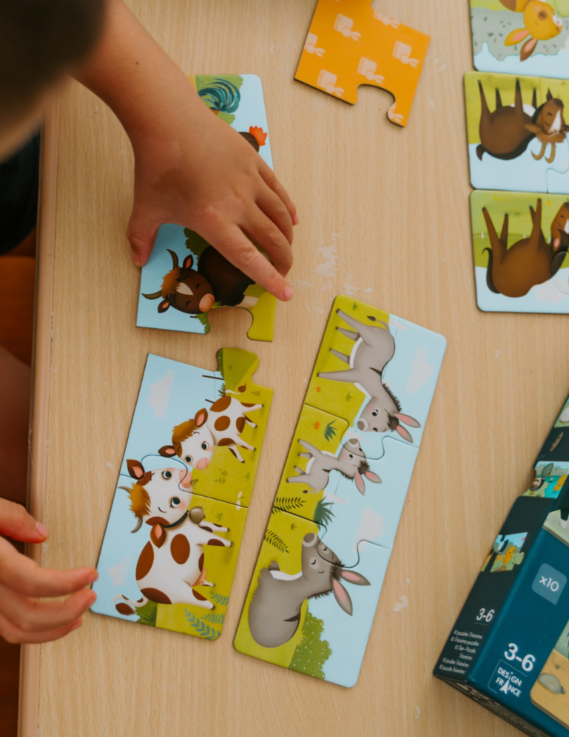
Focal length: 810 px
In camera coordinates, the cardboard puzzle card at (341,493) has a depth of 0.460 m.
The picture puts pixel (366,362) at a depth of 0.473 m.
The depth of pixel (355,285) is 0.485 m.
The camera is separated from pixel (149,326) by 0.453 m.
